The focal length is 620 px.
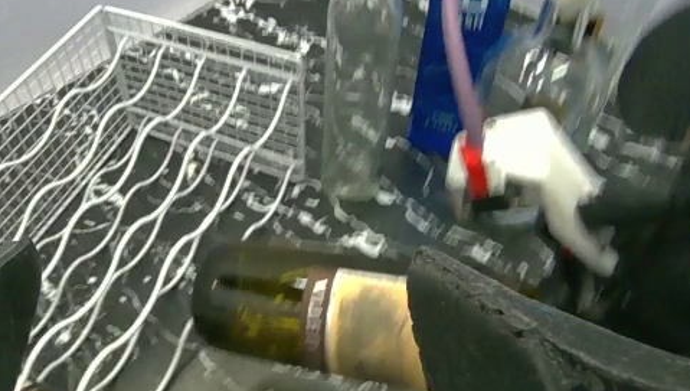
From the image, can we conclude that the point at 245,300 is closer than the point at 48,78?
Yes

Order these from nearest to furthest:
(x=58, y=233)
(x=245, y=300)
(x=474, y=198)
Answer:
(x=474, y=198) < (x=245, y=300) < (x=58, y=233)

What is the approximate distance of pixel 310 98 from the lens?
2.230 ft

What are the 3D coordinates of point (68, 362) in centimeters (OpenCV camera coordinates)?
(-21.7, 13.3, 46.3)

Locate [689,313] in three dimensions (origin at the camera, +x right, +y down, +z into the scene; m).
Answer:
(0.139, 0.048, 0.286)

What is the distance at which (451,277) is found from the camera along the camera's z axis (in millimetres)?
128

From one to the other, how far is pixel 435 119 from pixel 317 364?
31.7 centimetres

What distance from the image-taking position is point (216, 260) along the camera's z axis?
1.265 feet

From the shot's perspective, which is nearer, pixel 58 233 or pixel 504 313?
pixel 504 313

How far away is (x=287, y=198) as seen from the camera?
587 mm

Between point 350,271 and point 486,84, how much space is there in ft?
0.724

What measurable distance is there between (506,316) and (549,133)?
0.203 meters

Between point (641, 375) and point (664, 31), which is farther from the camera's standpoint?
point (664, 31)

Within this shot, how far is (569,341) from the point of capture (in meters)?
0.095

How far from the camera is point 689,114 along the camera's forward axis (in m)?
0.220

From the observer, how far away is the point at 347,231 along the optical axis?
22.30 inches

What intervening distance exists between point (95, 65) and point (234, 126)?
0.699 ft

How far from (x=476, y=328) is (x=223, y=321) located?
273mm

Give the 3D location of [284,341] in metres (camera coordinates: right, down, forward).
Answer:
(-0.035, 0.082, 0.353)

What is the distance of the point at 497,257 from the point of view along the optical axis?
1.833ft

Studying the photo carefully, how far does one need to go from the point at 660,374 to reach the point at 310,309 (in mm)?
276

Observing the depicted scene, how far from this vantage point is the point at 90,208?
1.845ft

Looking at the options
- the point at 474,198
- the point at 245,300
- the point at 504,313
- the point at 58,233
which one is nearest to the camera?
the point at 504,313
